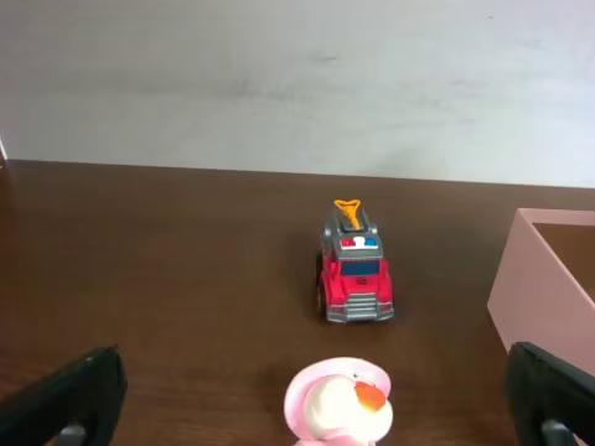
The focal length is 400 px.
Judging by eye, the point at (20, 114) is 25 inches from the camera.
Relative to the camera, the point at (321, 289) sits at a depth of 14 inches.
The z-distance from the camera to the point at (92, 424) is 3 inches.
Judging by eye, the point at (366, 136) is 23 inches from the camera.
As the crow flies, the point at (321, 289) to the point at (366, 136) is 12 inches.
The point at (585, 216) appears at a camera distance of 12 inches.
